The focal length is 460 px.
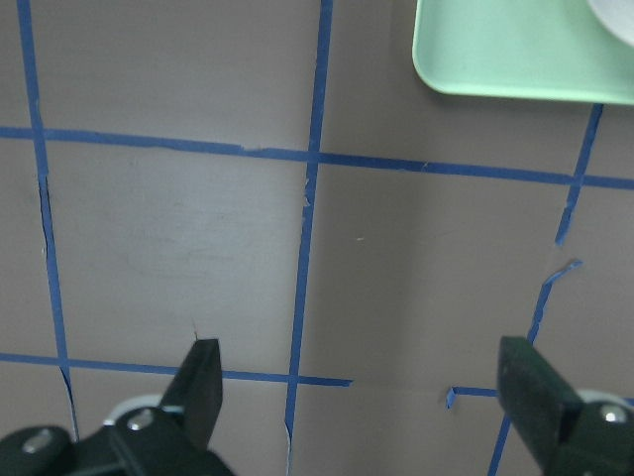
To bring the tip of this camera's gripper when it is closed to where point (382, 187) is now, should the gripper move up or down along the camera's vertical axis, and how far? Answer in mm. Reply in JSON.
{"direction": "up", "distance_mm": 83}

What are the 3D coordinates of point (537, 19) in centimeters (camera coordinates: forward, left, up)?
(37.4, -17.2, 17.6)

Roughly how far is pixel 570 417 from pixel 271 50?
0.350m

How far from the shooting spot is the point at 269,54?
38.1 centimetres

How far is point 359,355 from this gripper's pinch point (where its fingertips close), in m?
0.331

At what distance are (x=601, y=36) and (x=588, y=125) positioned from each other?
7.2 cm

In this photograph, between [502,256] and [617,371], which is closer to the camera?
[502,256]

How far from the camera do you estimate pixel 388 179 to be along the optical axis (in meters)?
0.417

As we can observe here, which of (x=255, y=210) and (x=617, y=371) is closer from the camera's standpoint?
(x=255, y=210)

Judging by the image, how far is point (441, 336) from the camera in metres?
0.471

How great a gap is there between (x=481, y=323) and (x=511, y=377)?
0.352 meters

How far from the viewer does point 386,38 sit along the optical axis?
1.238 ft

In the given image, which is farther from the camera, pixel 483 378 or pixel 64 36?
pixel 483 378

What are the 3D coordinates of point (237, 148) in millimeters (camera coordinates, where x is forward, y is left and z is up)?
(406, 77, 77)

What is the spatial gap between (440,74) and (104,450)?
1.210 feet

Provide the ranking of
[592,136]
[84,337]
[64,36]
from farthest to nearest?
1. [84,337]
2. [592,136]
3. [64,36]

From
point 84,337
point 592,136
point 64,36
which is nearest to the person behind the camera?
point 64,36

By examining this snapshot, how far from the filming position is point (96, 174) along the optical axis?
412 millimetres

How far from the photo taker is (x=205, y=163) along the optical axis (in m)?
0.410

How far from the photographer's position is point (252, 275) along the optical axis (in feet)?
1.462

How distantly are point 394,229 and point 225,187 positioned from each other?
0.160 m

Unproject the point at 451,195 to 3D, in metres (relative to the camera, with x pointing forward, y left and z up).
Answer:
(0.422, -0.115, 0.037)

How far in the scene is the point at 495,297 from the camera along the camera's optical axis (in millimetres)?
457

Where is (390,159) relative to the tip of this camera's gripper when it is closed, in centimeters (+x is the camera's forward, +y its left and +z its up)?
(25.1, -4.7, 10.7)

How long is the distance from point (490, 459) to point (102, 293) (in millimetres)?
457

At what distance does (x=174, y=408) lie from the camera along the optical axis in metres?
0.109

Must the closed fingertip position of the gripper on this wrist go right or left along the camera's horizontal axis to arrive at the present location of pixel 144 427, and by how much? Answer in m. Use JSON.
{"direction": "left", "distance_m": 0.049}
